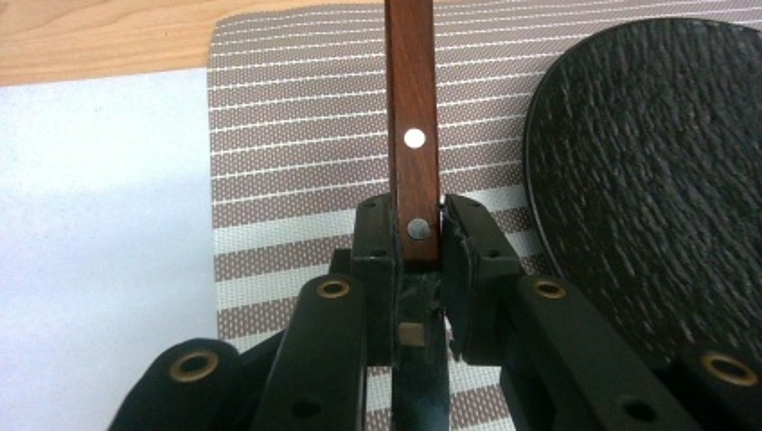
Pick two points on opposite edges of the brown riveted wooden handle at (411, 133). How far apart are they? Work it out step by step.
Physical size ≈ 1.1 cm
Edge pixels: (388, 135), (435, 133)
Size in pixels = √((435 - 388)² + (135 - 133)²) = 47 px
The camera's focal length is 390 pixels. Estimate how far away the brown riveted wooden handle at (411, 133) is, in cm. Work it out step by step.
Depth = focal length × physical size / size in pixels = 390 × 1.1 / 47 = 9.1 cm
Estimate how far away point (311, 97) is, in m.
0.191
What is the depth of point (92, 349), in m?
0.138
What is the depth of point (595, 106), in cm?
18.1
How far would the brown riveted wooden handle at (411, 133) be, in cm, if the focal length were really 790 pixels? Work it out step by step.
Depth = focal length × physical size / size in pixels = 790 × 1.1 / 47 = 18.5 cm
